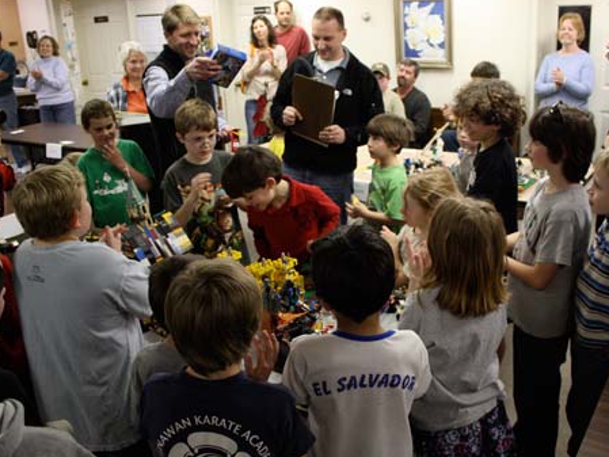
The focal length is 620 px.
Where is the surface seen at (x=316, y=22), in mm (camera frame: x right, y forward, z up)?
(61, 3106, 1031)

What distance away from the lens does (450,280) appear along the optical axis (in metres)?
1.67

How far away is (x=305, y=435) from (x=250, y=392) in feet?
0.55

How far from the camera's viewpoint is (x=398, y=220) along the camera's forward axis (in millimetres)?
2991

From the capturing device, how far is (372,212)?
9.76 feet

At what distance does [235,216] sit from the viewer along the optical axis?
282cm

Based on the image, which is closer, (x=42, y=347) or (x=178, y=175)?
(x=42, y=347)

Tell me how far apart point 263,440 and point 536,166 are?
1342 mm

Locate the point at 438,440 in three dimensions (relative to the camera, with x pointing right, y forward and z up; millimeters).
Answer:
(390, 1788, -614)

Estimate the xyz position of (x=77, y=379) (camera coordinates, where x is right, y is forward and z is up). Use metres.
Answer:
(-0.67, 1.85, -0.45)

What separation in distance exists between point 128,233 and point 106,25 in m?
8.12

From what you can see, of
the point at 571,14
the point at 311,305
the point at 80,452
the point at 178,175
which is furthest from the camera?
the point at 571,14

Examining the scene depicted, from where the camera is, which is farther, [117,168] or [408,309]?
[117,168]

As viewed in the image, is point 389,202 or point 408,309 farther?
point 389,202

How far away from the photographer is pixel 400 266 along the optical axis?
233 centimetres

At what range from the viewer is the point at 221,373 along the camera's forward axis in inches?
53.6

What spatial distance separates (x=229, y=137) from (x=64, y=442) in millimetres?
3007

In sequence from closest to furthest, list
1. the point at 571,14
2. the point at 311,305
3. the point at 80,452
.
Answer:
the point at 80,452
the point at 311,305
the point at 571,14

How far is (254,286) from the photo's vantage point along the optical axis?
4.63ft

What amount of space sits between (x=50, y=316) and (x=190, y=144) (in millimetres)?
1195

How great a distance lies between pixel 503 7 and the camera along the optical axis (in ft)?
20.4

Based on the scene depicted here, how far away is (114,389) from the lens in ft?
6.14

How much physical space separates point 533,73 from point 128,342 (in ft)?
18.0
